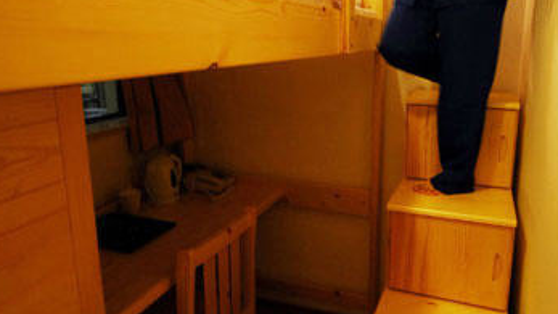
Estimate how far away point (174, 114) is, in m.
2.15
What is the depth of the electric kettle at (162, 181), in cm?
191.7
